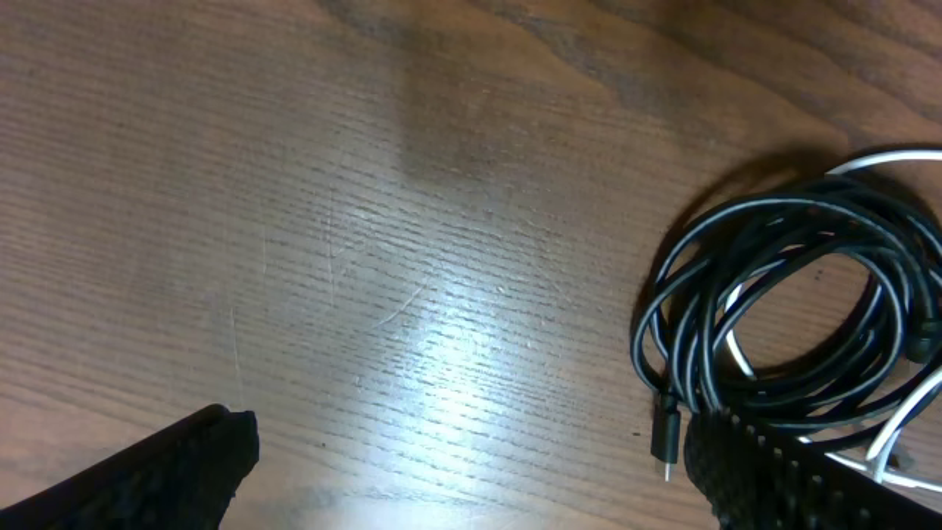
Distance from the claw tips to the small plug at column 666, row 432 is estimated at 12.7 cm.
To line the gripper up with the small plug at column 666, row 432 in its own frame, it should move 7.7 cm right and 7.2 cm down.
